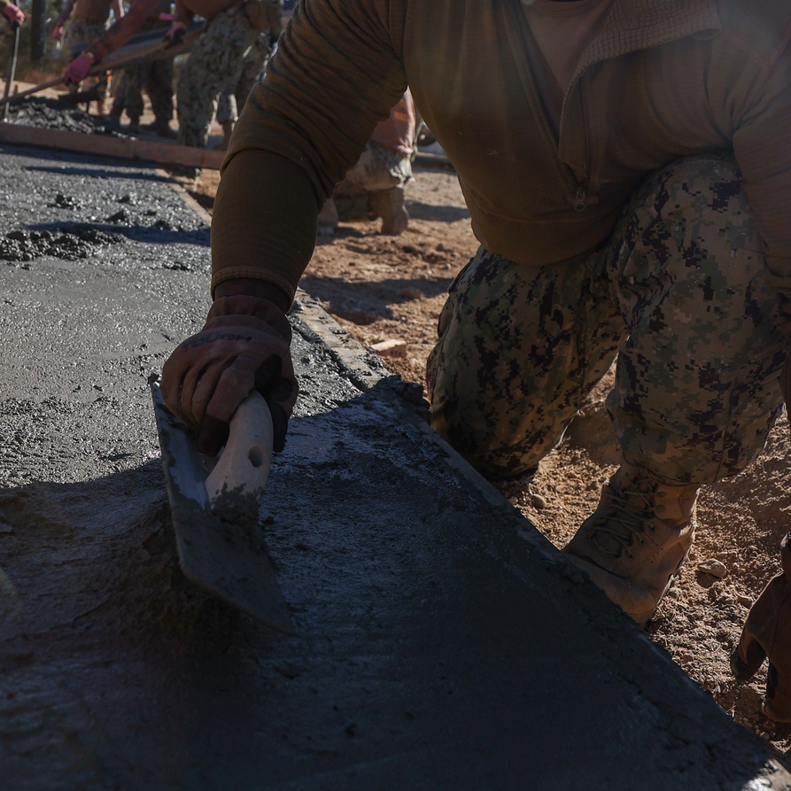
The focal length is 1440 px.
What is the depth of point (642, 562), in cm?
165.0
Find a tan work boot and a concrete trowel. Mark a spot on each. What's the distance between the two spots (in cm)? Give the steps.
Tan work boot: at (636, 539), depth: about 164.9 cm
Concrete trowel: at (223, 509), depth: about 129.5 cm
Gap in the image plane: about 43.3 cm
Depth gap = 164.9 - 129.5 = 35.4 cm
Total distance = sqrt(gap in the image plane^2 + depth gap^2) = sqrt(43.3^2 + 35.4^2) = 55.9 cm
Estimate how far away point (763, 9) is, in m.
1.462
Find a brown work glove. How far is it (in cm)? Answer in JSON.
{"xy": [233, 369], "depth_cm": 136.4}
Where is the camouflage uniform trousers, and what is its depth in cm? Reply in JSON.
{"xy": [635, 316], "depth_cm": 163.9}
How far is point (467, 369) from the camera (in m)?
1.878
